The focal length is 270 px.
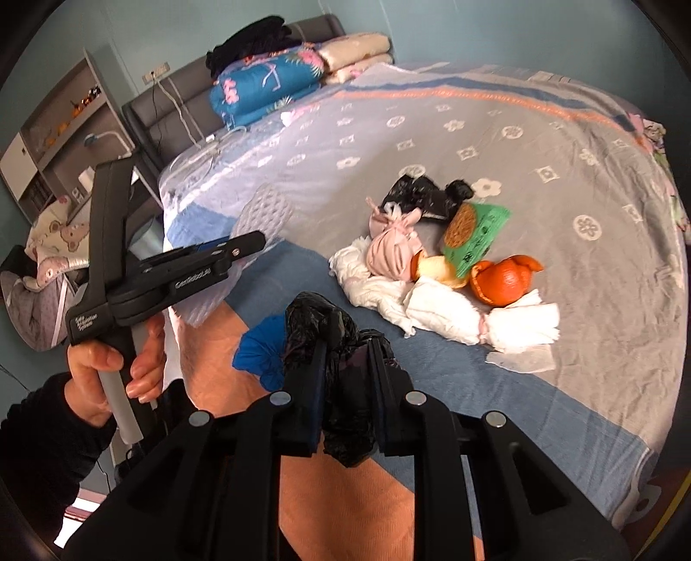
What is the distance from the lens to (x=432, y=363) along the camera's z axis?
0.683 feet

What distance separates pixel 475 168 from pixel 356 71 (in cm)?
92.7

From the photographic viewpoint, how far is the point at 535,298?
0.202 meters

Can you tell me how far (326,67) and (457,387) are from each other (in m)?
1.754

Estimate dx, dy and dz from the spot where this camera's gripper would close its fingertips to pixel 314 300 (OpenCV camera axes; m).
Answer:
(-0.019, -0.026, 0.011)

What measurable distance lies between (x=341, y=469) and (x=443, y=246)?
23.1 cm

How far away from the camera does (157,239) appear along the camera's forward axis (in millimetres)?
1265

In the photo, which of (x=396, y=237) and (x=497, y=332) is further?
(x=396, y=237)

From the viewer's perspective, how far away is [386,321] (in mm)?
247

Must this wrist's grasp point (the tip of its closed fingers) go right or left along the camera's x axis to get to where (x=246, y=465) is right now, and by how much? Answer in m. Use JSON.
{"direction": "left", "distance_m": 0.025}

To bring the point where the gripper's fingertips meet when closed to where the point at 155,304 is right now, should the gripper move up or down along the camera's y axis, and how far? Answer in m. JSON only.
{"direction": "up", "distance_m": 0.022}

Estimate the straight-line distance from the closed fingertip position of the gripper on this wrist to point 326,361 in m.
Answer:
0.022

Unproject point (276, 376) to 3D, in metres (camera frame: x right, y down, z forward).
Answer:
(-0.063, 0.085, 0.219)

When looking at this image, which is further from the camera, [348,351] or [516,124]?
[516,124]

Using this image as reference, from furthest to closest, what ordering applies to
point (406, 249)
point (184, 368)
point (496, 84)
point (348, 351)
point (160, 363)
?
point (496, 84), point (184, 368), point (406, 249), point (160, 363), point (348, 351)

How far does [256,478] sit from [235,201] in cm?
59.5

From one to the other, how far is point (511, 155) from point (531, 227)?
0.577ft

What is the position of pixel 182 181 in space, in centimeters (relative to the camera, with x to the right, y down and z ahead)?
(-73.7, -43.5, 95.3)

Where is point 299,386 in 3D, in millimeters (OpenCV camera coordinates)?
(-17, 38, 87)

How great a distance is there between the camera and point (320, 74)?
1212 mm

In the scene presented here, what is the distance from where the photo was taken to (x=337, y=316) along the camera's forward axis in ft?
0.418

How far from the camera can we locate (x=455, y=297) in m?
0.204

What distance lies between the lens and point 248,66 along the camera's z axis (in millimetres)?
1006

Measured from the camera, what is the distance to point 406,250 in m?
0.250

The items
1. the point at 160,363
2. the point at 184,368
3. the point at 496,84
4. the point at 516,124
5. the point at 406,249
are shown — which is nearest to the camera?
the point at 160,363

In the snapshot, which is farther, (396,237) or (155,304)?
(396,237)

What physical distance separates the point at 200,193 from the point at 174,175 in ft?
2.092
